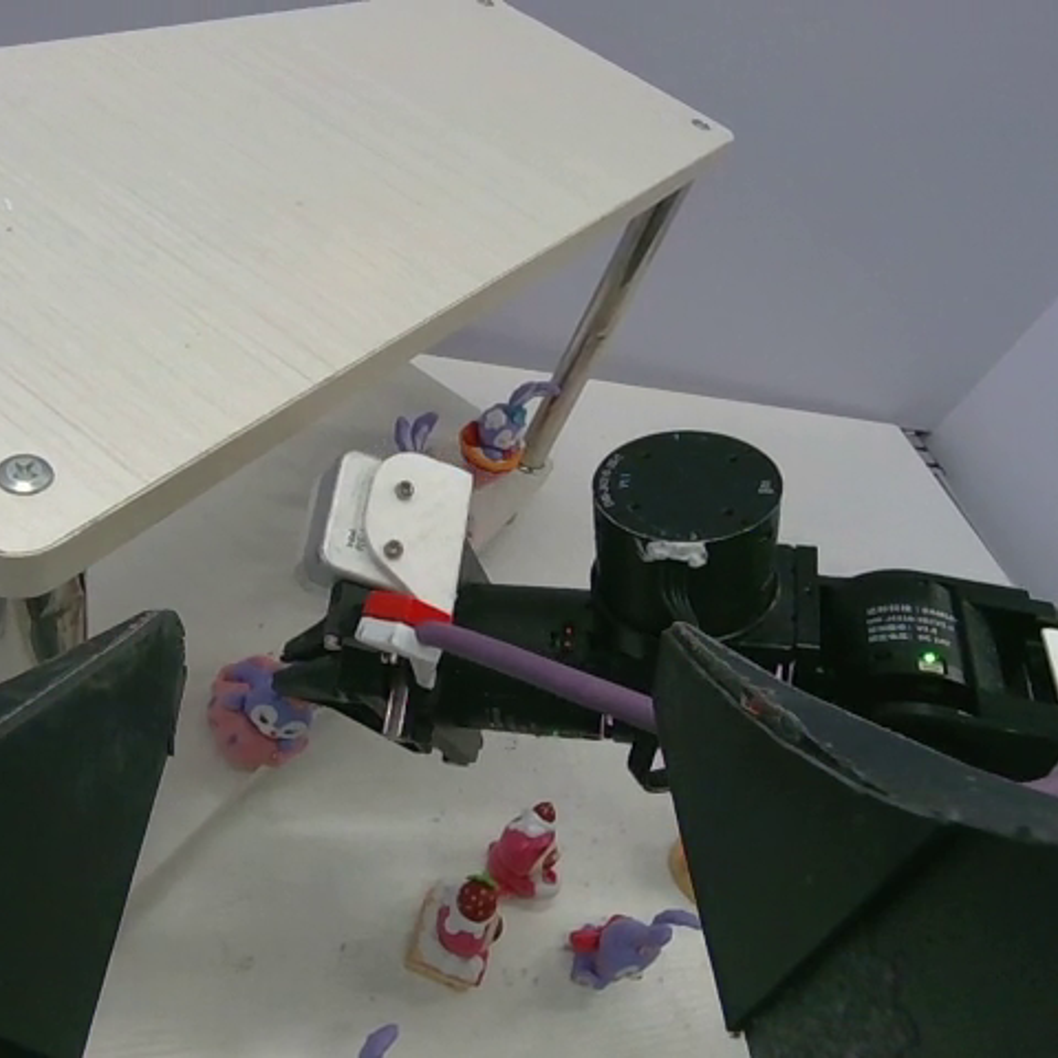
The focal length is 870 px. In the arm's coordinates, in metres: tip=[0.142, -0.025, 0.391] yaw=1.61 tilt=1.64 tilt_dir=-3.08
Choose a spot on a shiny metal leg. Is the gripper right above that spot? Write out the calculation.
Shiny metal leg: pixel (36, 629)
Spot straight below the gripper: (364, 747)
Gap right in the picture ≈ -0.079 m
Gap up in the picture ≈ 0.043 m
Picture right, in the arm's axes = (cos(yaw), sin(yaw)) = (cos(1.61), sin(1.61)) = (-0.039, 0.999)
Picture up, in the arm's axes = (-sin(yaw), cos(yaw)) = (-0.999, -0.039)
Move = gap right × picture right + gap up × picture up = -0.079 × (-0.039, 0.999) + 0.043 × (-0.999, -0.039) = (-0.040, -0.081) m
Goal = tip + move = (0.142, -0.025) + (-0.040, -0.081) = (0.102, -0.106) m
Length of the move = √((-0.040)² + (-0.081)²) = 0.090 m
Lined up (within 0.02 m)? 0.090 ≥ 0.02, so no
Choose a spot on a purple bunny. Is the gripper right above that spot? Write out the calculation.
Purple bunny: pixel (613, 948)
Spot straight below the gripper: (364, 747)
Gap right in the picture ≈ 0.206 m
Gap up in the picture ≈ 0.077 m, after correcting for the viewing angle (in raw pixels, the point is below the landing spot)
Picture right, in the arm's axes = (cos(yaw), sin(yaw)) = (cos(1.61), sin(1.61)) = (-0.039, 0.999)
Picture up, in the arm's axes = (-sin(yaw), cos(yaw)) = (-0.999, -0.039)
Move = gap right × picture right + gap up × picture up = 0.206 × (-0.039, 0.999) + 0.077 × (-0.999, -0.039) = (-0.085, 0.203) m
Goal = tip + move = (0.142, -0.025) + (-0.085, 0.203) = (0.057, 0.178) m
Length of the move = √((-0.085)² + 0.203²) = 0.220 m
Lined up (within 0.02 m)? 0.220 ≥ 0.02, so no
